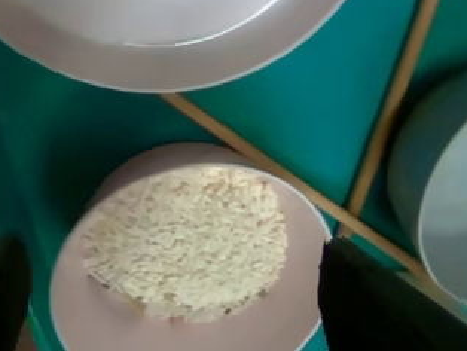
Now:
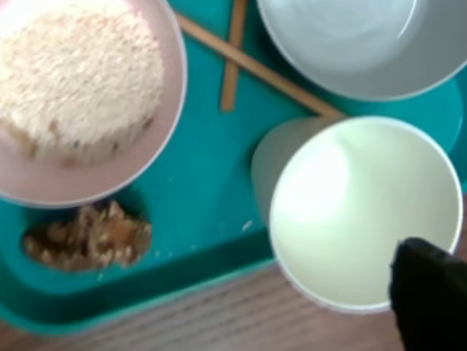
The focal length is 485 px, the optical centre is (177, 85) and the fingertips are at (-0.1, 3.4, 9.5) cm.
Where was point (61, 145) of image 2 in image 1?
[173, 306]
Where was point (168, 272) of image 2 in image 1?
out of view
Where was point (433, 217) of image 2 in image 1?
out of view
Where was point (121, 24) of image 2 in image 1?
[248, 196]
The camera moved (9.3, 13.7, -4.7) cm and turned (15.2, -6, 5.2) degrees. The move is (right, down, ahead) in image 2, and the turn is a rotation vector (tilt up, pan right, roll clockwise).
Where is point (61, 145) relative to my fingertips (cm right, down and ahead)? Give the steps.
In image 1: (173, 306)
Lens distortion: small
Without the rotation = (173, 306) rotated by (-15.2, 6, -5.2) degrees = (259, 487)
Parallax in y = 487 - 145 = 342 px
Pixels from centre = 487 - 85 = 402 px
Depth = (focal length * move down - pixels from centre * move ahead) / parallax = (485 * 13.7 - 402 * (-4.7)) / 342 = (6644.5 - (-1889.4)) / 342 = 8533.9 / 342 = 25.0 cm
Right of the camera = (x - centre x) * depth / focal length = (61 - 177) * 25.0 / 485 = -6.0 cm
Down from the camera = (y - centre y) * depth / focal length = (145 - 85) * 25.0 / 485 = 3.1 cm
Offset = (right, down, depth) - fingertips = (-6.0, 3.1, 25.0) - (-0.1, 3.4, 9.5) = (-5.9, -0.3, 15.5) cm
Between the fingers? no
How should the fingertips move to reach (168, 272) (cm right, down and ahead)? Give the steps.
In image 1: out of view, so can't triangulate
Estimated depth ~ 26.3 cm
Right of the camera = (x - centre x) * depth / focal length = (168 - 177) * 26.3 / 485 = -0.5 cm
Down from the camera = (y - centre y) * depth / focal length = (272 - 85) * 26.3 / 485 = 10.1 cm
Offset = (right, down, depth) - fingertips = (-0.5, 10.1, 26.3) - (-0.1, 3.4, 9.5) = (-0.4, 6.7, 16.8) cm
Between the fingers? no
